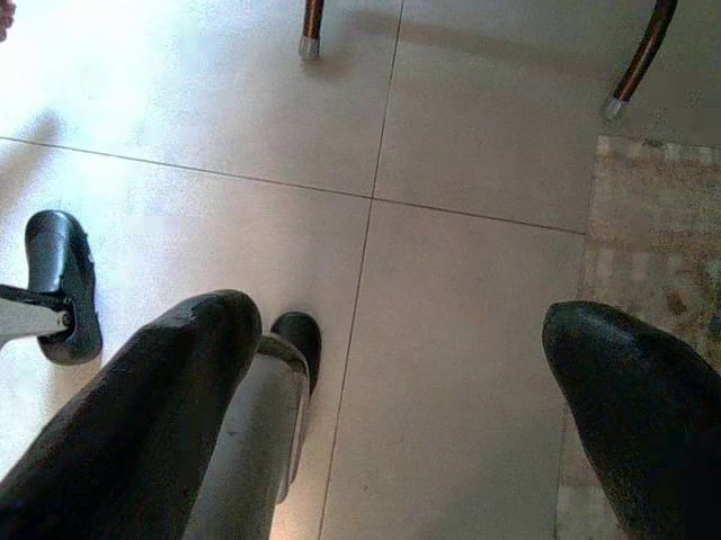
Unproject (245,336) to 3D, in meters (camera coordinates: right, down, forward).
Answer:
(-0.024, 0.015, 0.097)

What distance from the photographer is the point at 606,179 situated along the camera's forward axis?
0.634 m

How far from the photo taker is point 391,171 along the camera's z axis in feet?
2.019

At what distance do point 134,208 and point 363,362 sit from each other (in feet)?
1.193

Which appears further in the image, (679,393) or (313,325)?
(313,325)

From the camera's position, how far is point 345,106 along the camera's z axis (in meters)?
0.610

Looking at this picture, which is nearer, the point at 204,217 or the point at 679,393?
the point at 679,393

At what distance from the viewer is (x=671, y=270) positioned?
64.2 centimetres

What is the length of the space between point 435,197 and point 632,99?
31.1cm

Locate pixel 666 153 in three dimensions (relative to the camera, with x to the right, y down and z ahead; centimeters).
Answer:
(43.1, -15.8, 63.7)

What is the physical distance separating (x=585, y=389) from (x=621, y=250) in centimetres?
64.3

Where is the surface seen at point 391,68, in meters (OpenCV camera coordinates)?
(0.043, -0.266, 0.611)

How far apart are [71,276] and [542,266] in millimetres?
623

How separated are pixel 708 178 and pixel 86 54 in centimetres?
86.4

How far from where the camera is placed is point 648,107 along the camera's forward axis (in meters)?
0.632

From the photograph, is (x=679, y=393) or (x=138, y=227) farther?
(x=138, y=227)

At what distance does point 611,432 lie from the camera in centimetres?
7.7

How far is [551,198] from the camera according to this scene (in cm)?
63.0

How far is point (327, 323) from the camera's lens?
0.615 m

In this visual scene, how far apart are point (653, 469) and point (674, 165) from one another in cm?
71.7

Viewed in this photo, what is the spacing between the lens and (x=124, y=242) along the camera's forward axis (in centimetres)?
59.9
